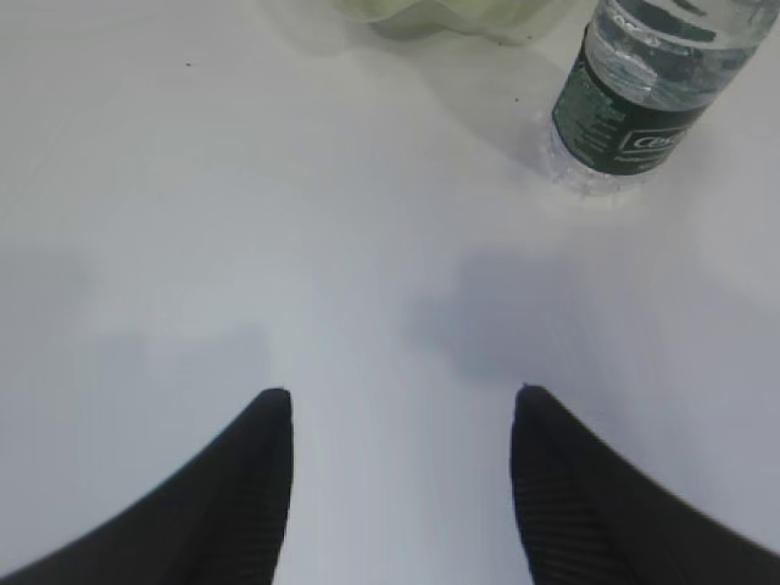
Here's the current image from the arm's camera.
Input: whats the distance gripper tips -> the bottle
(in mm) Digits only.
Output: 180
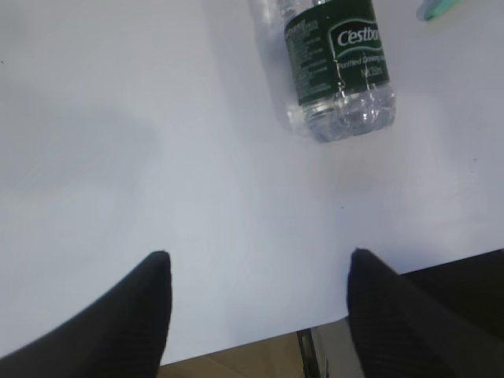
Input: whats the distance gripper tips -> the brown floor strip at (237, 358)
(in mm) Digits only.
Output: 238
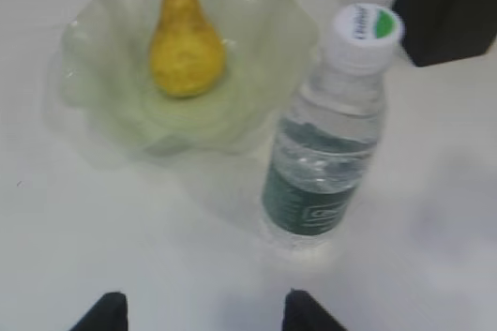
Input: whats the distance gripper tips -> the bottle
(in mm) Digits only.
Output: 156
